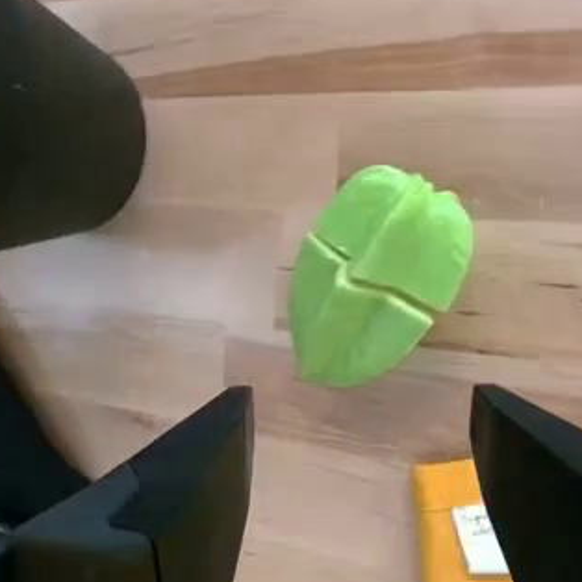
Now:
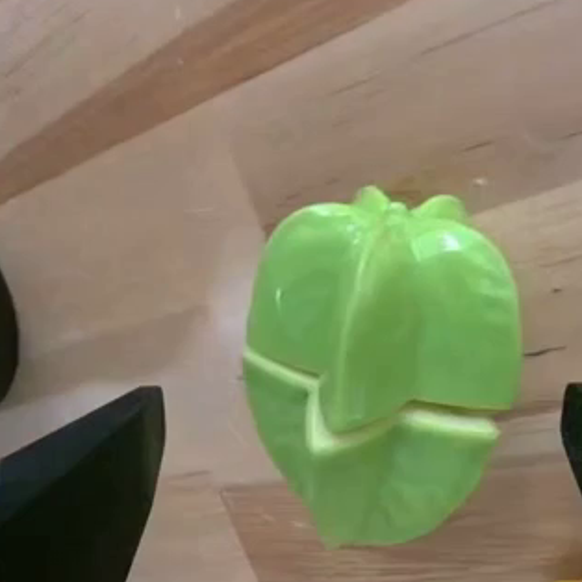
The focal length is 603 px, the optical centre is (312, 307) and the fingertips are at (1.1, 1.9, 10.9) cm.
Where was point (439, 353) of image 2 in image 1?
[420, 268]
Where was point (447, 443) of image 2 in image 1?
[403, 320]
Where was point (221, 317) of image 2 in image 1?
[285, 225]
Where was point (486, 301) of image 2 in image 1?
[455, 245]
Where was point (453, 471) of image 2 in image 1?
[396, 341]
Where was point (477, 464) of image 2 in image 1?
[412, 340]
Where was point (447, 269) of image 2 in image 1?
[443, 222]
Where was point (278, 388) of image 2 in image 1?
[321, 259]
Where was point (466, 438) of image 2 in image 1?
[415, 319]
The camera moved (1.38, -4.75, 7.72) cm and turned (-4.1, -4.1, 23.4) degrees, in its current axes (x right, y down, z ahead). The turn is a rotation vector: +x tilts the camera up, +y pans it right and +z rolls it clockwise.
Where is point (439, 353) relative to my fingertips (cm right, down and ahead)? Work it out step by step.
Match in image 1: (420, 268)
Lens distortion: small
Corrected for the turn = (420, 268) rotated by (4.1, 4.1, -23.4) degrees = (431, 175)
Disparity in y = 175 - 353 = -178 px
Pixels from centre = 175 - 307 = -132 px
Depth = (focal length * move down - pixels from centre * move ahead) / disparity = (603 * (-4.75) - (-132) * 7.72) / (-178) = (-2864.25 - (-1019.04)) / (-178) = -1845.21 / (-178) = 10.4 cm
Right of the camera = (x - centre x) * depth / focal length = (439 - 312) * 10.4 / 603 = 2.2 cm
Down from the camera = (y - centre y) * depth / focal length = (353 - 307) * 10.4 / 603 = 0.8 cm
Offset = (right, down, depth) - fingertips = (2.2, 0.8, 10.4) - (1.1, 1.9, 10.9) = (1.1, -1.1, -0.5) cm
Between the fingers? maybe
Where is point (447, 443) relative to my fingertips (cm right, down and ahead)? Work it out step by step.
Match in image 1: (403, 320)
Lens distortion: small
Corrected for the turn = (403, 320) rotated by (4.1, 4.1, -23.4) degrees = (436, 231)
Disparity in y = 231 - 443 = -212 px
Pixels from centre = 231 - 307 = -76 px
Depth = (focal length * move down - pixels from centre * move ahead) / disparity = (603 * (-4.75) - (-76) * 7.72) / (-212) = (-2864.25 - (-586.72)) / (-212) = -2277.53 / (-212) = 10.7 cm
Right of the camera = (x - centre x) * depth / focal length = (447 - 312) * 10.7 / 603 = 2.4 cm
Down from the camera = (y - centre y) * depth / focal length = (443 - 307) * 10.7 / 603 = 2.4 cm
Offset = (right, down, depth) - fingertips = (2.4, 2.4, 10.7) - (1.1, 1.9, 10.9) = (1.3, 0.5, -0.2) cm
Between the fingers? yes
